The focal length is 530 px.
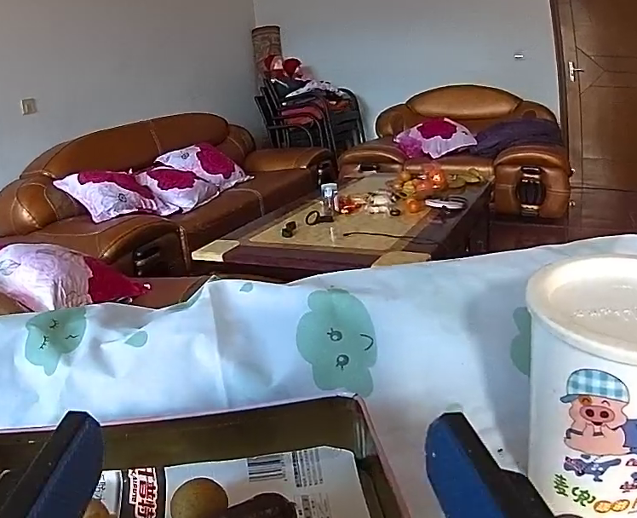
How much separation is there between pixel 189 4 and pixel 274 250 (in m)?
2.980

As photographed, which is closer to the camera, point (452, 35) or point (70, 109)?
point (70, 109)

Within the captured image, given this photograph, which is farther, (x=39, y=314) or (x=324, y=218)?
(x=324, y=218)

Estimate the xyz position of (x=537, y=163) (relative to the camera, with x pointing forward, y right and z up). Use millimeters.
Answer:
(3030, 1375, 599)

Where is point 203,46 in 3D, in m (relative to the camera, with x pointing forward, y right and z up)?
(3.874, -0.888, 1.711)

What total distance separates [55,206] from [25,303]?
50.26 inches

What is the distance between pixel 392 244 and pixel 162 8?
292.5 cm

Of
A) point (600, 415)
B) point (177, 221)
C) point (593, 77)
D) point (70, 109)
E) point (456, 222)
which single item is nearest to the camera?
point (600, 415)

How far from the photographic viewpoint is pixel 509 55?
3.821 m

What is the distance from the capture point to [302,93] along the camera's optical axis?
4093 mm

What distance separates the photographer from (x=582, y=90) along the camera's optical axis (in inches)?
146.36

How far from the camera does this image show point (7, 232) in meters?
2.292

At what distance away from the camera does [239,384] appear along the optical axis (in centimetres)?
27.6

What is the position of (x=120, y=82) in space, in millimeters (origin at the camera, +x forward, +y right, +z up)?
(3151, -1285, 1188)

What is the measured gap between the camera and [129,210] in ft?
7.616

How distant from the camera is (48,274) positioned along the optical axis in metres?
1.260

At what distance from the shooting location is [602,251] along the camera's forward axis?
32.9 cm

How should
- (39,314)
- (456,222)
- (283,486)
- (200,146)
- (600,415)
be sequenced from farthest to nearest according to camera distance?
1. (200,146)
2. (456,222)
3. (39,314)
4. (283,486)
5. (600,415)

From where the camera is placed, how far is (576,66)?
144.78 inches

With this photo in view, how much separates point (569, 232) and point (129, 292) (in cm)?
262.3

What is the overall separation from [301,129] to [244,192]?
1.342 metres

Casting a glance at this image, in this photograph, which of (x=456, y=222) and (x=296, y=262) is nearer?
(x=296, y=262)

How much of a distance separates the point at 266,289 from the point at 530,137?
3.448 m
